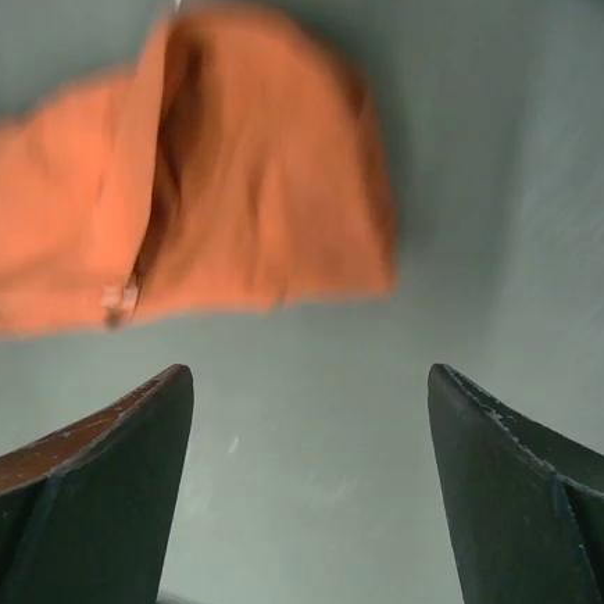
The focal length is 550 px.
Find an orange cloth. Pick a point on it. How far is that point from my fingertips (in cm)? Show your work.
Where the fingertips would meet: at (309, 375), depth ≈ 14.9 cm
Orange cloth: at (207, 175), depth ≈ 17.3 cm
Ahead = object depth - fingertip depth = 17.3 - 14.9 = 2.4 cm
Right of the fingertips ≈ -3.3 cm
Down from the fingertips ≈ -6.0 cm
Distance = sqrt(ahead^2 + right^2 + down^2) = sqrt(2.4^2 + (-3.3)^2 + (-6.0)^2) = 7.3 cm
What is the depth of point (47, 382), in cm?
25.9
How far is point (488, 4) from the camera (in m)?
0.152
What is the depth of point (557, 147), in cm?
16.2
